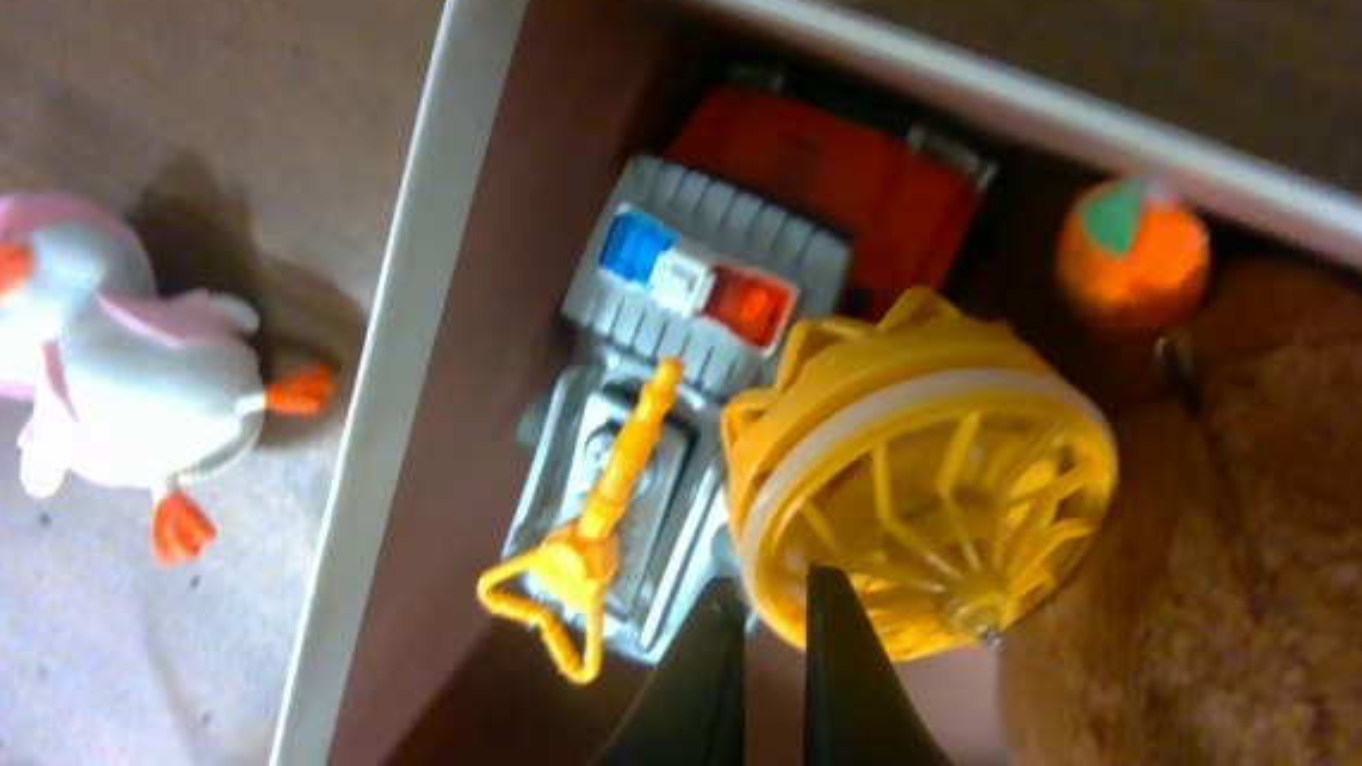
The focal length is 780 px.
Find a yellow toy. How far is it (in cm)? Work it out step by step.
Position in the image: (919, 452)
Opposite edges: (733, 524), (1103, 421)
Apparent span = √((1103 - 733)² + (524 - 421)²) = 384 px
True span ≈ 5.1 cm
Distance from the camera = focal length × true span / apparent span = 780 × 5.1 / 384 = 10.4 cm
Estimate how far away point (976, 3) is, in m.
0.159
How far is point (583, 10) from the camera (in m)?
0.114
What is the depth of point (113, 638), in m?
0.312
